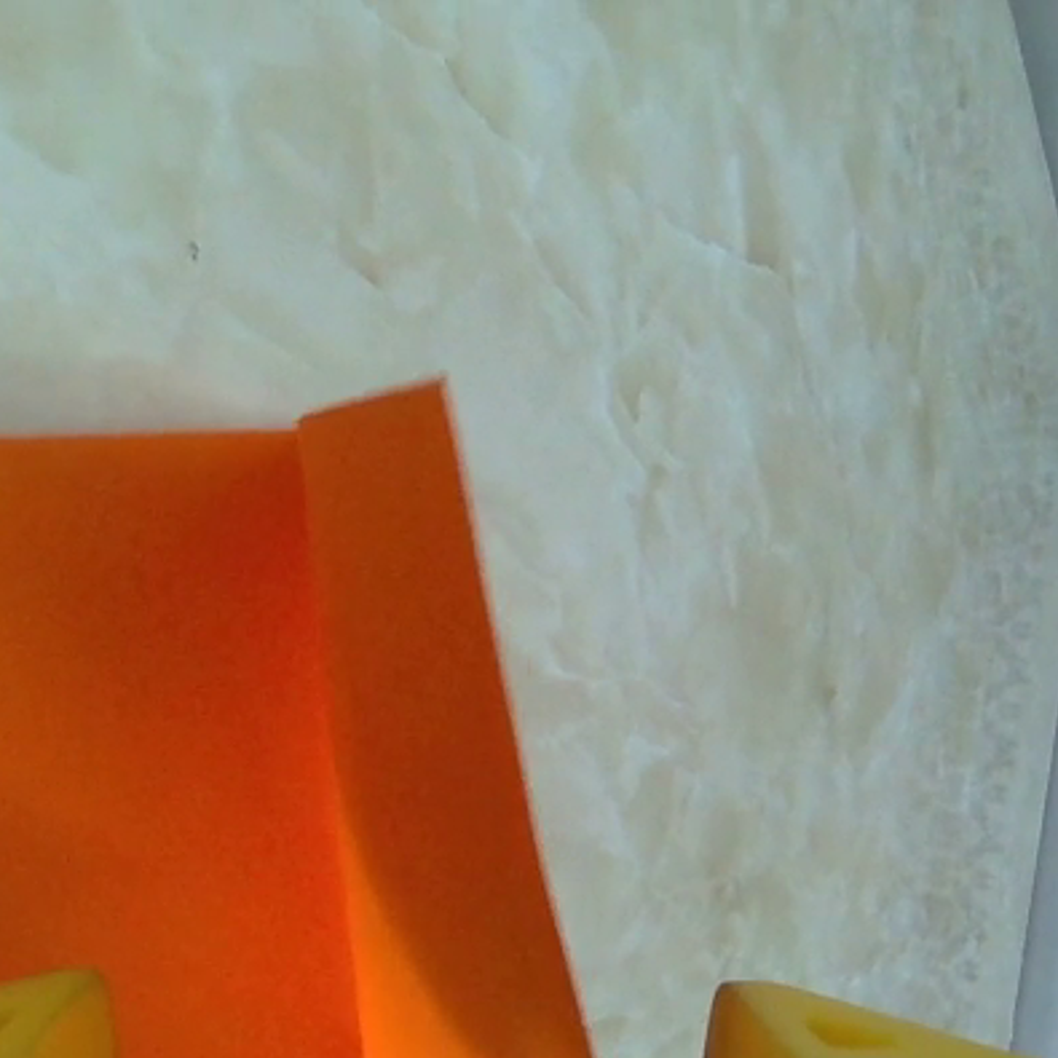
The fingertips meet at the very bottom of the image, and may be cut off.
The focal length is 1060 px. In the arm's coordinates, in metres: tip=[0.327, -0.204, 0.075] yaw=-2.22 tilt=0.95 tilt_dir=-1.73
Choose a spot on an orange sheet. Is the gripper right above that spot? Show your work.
Orange sheet: at (132, 705)
Going straight down, the gripper lands at: (33, 897)
Error right in the image: about 0.014 m
Error up in the image: about 0.023 m
Image right, in the arm's axes = (cos(yaw), sin(yaw)) = (cos(-2.22), sin(-2.22)) = (-0.605, -0.797)
Image up, in the arm's axes = (-sin(yaw), cos(yaw)) = (0.797, -0.605)
Move = error right * image right + error up * image up = 0.014 * (-0.605, -0.797) + 0.023 * (0.797, -0.605) = (0.010, -0.025) m
Target = tip + move = (0.327, -0.204) + (0.010, -0.025) = (0.337, -0.229) m
Distance to move = sqrt(0.010^2 + (-0.025)^2) = 0.027 m
Lined up (within 0.02 m)? 0.027 >= 0.02, so no
